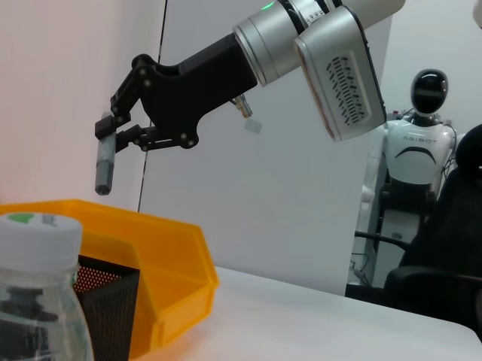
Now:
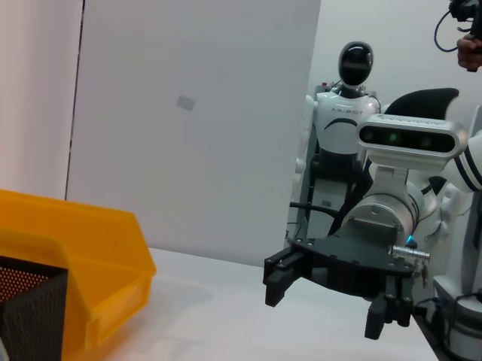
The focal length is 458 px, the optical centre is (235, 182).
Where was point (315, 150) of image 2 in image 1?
[384, 179]
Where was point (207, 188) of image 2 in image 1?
[271, 209]
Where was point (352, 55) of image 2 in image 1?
[426, 82]
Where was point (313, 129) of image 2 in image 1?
[383, 158]
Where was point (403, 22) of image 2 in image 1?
[480, 49]
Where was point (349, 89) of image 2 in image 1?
[422, 117]
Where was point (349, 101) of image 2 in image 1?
[421, 130]
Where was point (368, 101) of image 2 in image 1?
[443, 130]
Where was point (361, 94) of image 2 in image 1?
[435, 122]
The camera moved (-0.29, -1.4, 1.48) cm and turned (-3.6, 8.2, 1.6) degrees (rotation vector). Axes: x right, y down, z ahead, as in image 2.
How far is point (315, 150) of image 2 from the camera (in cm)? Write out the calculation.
Match in image 1: (384, 179)
Lens distortion: small
Without the rotation = (384, 179) rotated by (3.6, -8.2, -1.6) degrees = (314, 148)
Parallax in y = 148 − 150 = -2 px, too small to triangulate
Estimated depth ≈ 238.7 cm
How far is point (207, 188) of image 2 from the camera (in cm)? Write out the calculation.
Match in image 1: (271, 209)
Lens distortion: small
Without the rotation = (271, 209) rotated by (3.6, -8.2, -1.6) degrees = (206, 180)
Parallax in y = 180 − 188 = -8 px, too small to triangulate
Estimated depth ≈ 78.5 cm
